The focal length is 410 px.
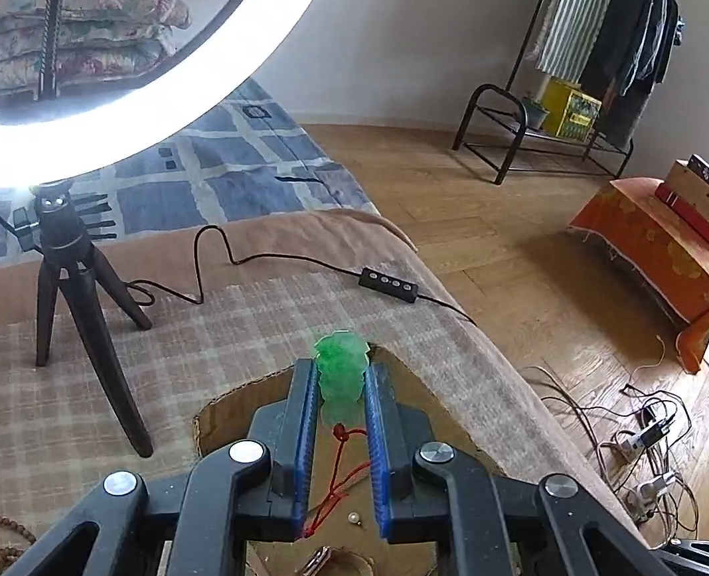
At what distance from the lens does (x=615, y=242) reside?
1.33 m

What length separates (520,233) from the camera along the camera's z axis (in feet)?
4.62

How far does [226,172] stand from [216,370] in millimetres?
379

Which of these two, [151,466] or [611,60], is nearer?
[151,466]

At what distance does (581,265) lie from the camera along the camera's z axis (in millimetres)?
1363

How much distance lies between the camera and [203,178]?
584mm

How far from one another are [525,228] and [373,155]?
0.66 m

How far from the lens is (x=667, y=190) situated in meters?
1.34

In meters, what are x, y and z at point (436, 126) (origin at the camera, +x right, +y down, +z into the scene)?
(0.438, -0.846, 2.010)

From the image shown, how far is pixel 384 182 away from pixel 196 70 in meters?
1.29

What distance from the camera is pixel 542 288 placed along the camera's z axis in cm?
117.6

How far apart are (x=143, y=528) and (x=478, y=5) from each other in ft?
7.00

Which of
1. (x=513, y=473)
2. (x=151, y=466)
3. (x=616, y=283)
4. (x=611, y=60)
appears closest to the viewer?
(x=151, y=466)

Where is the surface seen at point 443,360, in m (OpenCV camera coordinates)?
(0.093, 0.075, 0.417)

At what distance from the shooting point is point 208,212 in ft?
1.71

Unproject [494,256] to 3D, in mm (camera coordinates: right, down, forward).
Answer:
(440, -96, 1235)

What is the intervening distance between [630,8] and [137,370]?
92.03 inches

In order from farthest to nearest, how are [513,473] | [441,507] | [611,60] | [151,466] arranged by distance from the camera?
[611,60] > [513,473] > [151,466] > [441,507]

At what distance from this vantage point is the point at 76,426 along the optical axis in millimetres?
260

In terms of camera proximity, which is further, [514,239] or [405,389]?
[514,239]

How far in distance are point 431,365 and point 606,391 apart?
802 millimetres

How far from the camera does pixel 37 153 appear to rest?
0.450 feet

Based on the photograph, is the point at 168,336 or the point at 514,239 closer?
the point at 168,336
